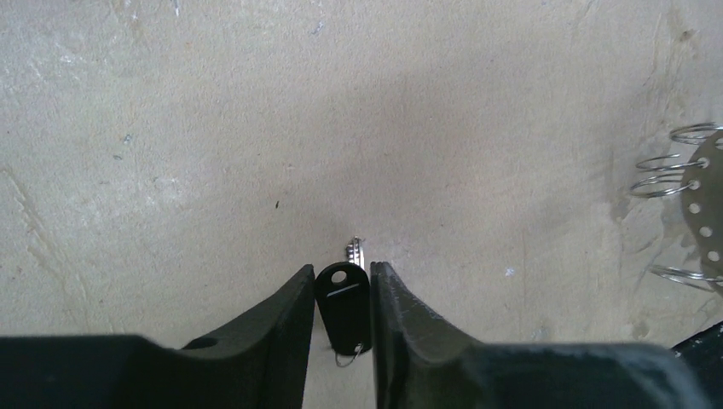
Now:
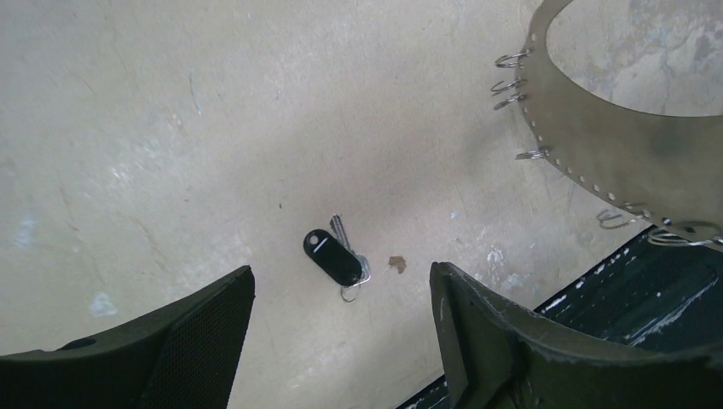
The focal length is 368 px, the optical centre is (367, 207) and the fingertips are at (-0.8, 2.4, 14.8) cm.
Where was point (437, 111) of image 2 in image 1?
[529, 125]
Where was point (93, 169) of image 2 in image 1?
out of view
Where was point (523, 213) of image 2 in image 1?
[587, 287]
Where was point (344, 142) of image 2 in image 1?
[398, 133]
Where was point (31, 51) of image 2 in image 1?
out of view
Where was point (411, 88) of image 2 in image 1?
[506, 82]
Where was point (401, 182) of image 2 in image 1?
[458, 211]
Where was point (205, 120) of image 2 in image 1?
[185, 28]
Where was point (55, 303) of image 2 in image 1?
out of view
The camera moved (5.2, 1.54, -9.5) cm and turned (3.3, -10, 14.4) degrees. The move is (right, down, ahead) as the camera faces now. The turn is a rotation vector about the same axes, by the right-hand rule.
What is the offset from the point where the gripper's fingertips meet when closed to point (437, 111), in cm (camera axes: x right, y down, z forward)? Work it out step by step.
In image 1: (529, 125)
Lens distortion: small
Corrected for the turn = (529, 125) rotated by (-3.3, 10, -14.4) degrees = (583, 91)
Disparity in x = 583 - 437 = 146 px
Pixels from centre = 583 - 367 = 216 px
Depth = (focal length · move right - pixels from centre · move ahead) / disparity = (368 · 5.2 - 216 · (-9.5)) / 146 = (1913.6 - (-2052)) / 146 = 3965.6 / 146 = 27.2 cm
Right of the camera = (x - centre x) · depth / focal length = (437 - 367) · 27.2 / 368 = 5.2 cm
Down from the camera = (y - centre y) · depth / focal length = (111 - 207) · 27.2 / 368 = -7.1 cm
From the fingertips = (right, down, depth) - fingertips = (5.2, -7.1, 27.2) - (-0.8, 2.4, 14.8) = (6.0, -9.5, 12.4) cm
If I closed now, would that point be between the fingertips? no
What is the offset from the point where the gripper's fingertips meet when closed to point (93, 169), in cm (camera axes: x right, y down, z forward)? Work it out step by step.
In image 1: out of view, so can't triangulate
Depth ≈ 24.7 cm
Right of the camera ≈ -18.7 cm
Down from the camera ≈ -2.6 cm
From the fingertips = (right, down, depth) - fingertips = (-18.7, -2.6, 24.7) - (-0.8, 2.4, 14.8) = (-17.9, -5.0, 9.9) cm
If I closed now, would that point be between the fingertips? no
